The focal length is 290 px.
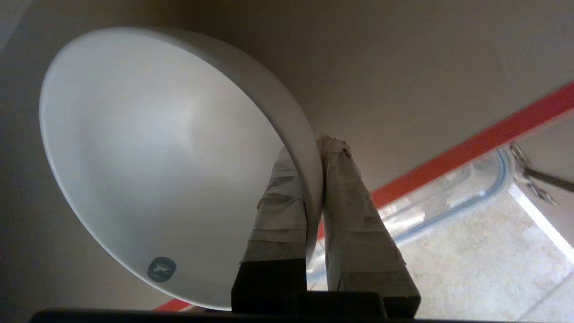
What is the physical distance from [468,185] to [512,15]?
21.8 cm

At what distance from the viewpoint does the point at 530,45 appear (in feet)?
0.375

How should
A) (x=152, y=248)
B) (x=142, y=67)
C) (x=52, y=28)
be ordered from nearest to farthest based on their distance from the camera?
(x=142, y=67) < (x=152, y=248) < (x=52, y=28)

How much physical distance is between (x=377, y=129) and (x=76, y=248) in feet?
0.920

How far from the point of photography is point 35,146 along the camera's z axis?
0.263 m

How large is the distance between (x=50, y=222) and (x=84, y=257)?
1.99 inches

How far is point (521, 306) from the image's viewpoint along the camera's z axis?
53.8 cm

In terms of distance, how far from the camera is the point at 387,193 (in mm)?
144

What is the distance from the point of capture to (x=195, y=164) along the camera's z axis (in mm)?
166

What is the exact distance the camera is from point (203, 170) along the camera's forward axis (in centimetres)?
16.7

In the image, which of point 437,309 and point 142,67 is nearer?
point 142,67

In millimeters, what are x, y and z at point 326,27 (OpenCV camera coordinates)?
(19, -68, 145)

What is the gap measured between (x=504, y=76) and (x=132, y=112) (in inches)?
6.64

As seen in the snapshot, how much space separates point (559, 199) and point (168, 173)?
0.392 meters

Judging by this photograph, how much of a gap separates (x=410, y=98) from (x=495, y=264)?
1.918 feet

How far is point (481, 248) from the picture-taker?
55.6 centimetres

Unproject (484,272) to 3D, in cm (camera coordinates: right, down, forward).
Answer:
(38.4, 21.6, 55.8)

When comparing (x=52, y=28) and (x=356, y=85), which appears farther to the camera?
(x=52, y=28)

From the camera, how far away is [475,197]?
0.292m

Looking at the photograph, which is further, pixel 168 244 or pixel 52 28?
pixel 52 28

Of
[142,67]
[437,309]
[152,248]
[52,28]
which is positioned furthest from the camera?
[437,309]

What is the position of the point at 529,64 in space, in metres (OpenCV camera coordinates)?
(0.097, -0.039, 0.115)

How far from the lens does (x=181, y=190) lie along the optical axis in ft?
0.547
